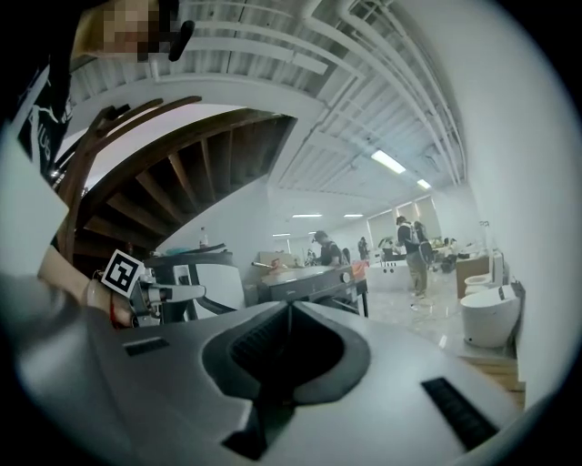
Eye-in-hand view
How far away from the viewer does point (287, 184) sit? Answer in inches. Its depth is about 121.3 in.
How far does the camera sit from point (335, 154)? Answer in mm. Somewhere near 2229 mm.
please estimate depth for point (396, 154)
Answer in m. I'd estimate 2.162 m.
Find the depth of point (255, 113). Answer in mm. Point (255, 113) sits about 1017 mm away.
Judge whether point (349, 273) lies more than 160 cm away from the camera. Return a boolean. False
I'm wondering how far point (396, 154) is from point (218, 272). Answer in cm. It's about 346.6 cm.
